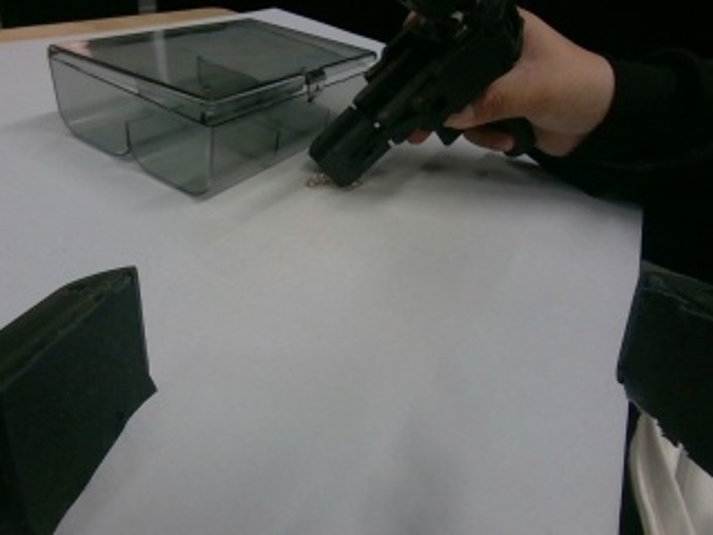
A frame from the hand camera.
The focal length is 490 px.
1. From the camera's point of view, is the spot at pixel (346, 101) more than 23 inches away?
nope
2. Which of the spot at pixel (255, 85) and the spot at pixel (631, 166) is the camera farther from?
The spot at pixel (631, 166) sits farther back.
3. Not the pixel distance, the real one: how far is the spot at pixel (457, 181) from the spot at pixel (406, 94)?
Approximately 3.4 inches.
